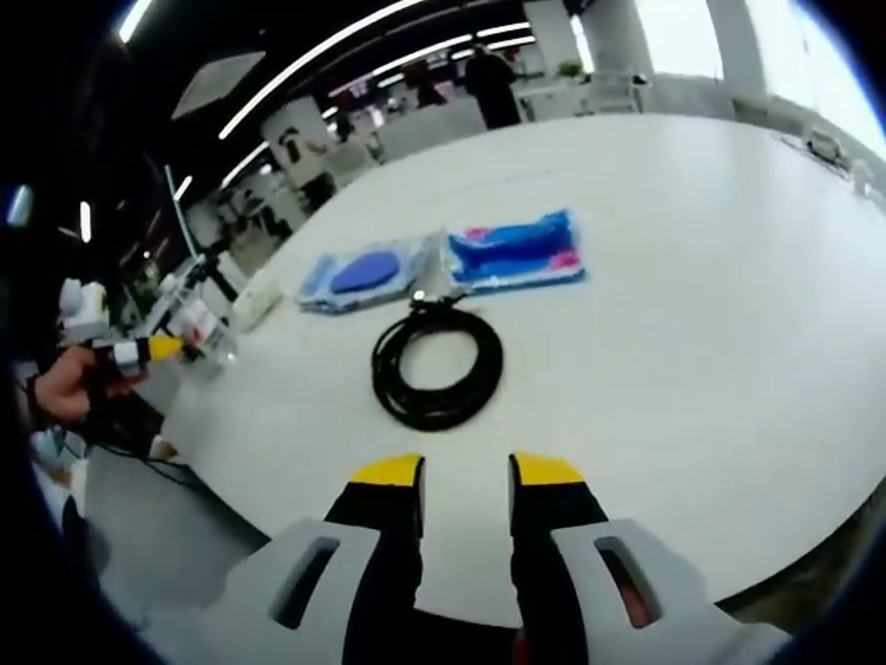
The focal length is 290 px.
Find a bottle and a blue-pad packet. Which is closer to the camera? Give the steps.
Bottle: at (208, 333), depth ≈ 33.0 cm
Blue-pad packet: at (487, 259), depth ≈ 28.6 cm
Compare the depths: 28.6 < 33.0
Answer: blue-pad packet
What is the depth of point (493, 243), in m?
0.279
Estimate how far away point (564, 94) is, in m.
2.180
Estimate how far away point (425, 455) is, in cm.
17.9
